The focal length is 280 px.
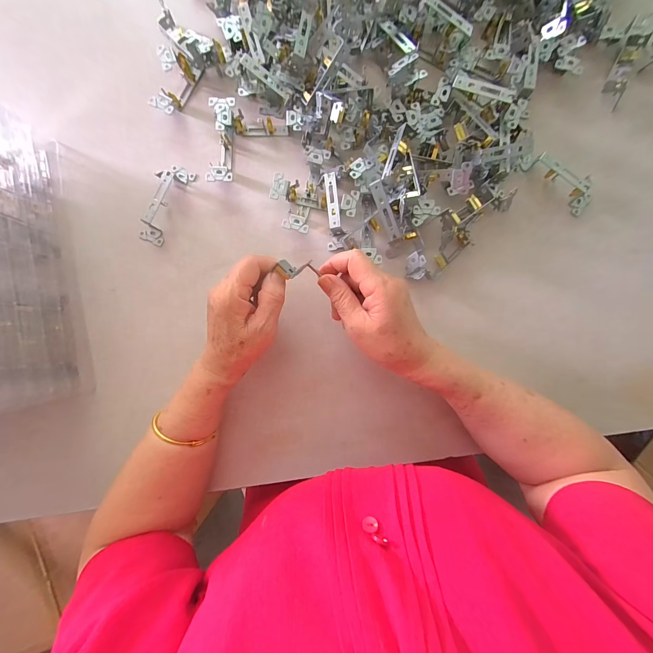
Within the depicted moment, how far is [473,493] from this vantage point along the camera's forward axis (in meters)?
0.24

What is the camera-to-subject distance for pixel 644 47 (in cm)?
36.4

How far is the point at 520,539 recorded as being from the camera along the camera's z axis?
19.8 centimetres

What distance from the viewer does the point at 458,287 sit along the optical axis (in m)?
0.36

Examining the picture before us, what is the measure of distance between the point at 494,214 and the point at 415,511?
0.35 m

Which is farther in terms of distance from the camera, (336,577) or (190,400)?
(190,400)

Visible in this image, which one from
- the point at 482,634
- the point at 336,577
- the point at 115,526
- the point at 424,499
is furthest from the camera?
the point at 115,526

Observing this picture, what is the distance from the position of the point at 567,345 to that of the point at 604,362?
0.160 feet

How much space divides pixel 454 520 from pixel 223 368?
0.771ft

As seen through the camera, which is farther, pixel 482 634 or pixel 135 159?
pixel 135 159

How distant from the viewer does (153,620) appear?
0.684 ft

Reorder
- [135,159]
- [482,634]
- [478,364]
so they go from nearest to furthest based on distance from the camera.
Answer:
[482,634] → [478,364] → [135,159]

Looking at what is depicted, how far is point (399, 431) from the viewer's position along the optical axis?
0.36 meters

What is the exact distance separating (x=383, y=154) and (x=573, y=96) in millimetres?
268

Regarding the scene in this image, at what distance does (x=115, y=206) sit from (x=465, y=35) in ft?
1.60

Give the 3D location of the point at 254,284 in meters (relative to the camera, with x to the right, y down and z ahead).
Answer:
(-0.071, -0.041, 0.278)

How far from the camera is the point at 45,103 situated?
386 mm

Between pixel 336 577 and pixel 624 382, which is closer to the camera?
pixel 336 577

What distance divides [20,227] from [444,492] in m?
0.52

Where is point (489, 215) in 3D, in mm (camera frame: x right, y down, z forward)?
(207, -141, 362)

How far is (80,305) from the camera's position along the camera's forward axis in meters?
0.37

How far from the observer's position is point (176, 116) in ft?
1.24

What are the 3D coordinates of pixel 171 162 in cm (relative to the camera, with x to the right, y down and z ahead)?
(-20.7, -21.8, 37.8)
